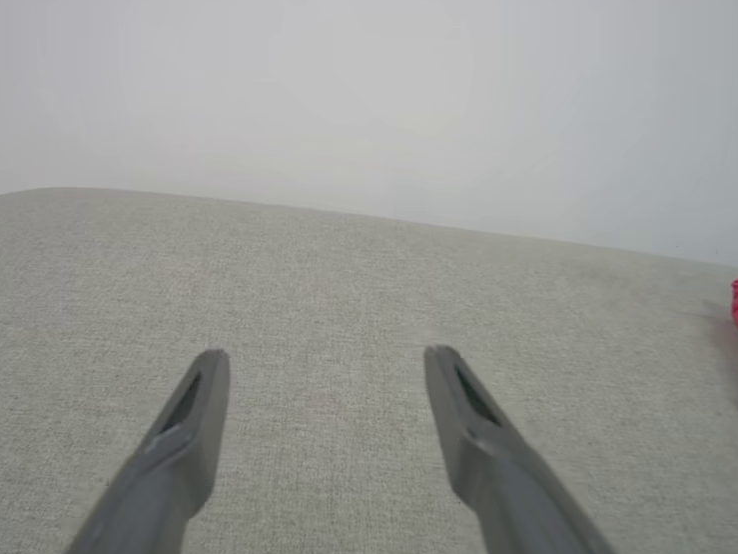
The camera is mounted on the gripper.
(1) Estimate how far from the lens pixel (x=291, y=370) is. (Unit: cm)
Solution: Its depth is about 27.5 cm.
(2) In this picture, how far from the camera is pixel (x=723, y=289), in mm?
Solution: Somewhere near 442 mm.
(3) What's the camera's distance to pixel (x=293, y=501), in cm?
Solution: 21.2 cm.
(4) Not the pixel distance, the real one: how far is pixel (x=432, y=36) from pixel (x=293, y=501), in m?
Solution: It's about 0.519 m.
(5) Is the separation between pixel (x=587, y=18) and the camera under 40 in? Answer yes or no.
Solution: yes
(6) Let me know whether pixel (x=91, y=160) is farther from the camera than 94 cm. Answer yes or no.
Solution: no
